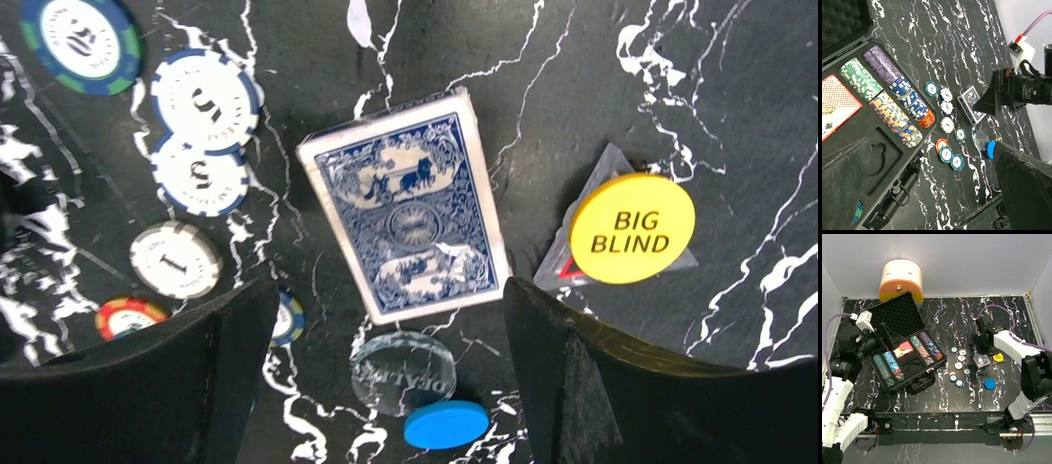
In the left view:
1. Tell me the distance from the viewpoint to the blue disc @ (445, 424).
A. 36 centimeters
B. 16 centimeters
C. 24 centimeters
C.
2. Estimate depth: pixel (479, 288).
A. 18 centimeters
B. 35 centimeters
A.
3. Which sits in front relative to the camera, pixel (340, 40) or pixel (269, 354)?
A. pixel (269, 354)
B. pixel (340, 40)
B.
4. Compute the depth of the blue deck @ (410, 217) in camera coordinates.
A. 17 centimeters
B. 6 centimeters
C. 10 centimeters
A.
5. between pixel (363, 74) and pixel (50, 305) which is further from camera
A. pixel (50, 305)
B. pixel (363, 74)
A.
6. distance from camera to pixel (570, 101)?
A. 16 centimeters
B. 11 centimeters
A.
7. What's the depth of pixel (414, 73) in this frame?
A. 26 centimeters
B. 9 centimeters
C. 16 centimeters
C.
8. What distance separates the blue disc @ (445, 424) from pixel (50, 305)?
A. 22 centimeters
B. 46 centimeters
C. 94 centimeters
A.
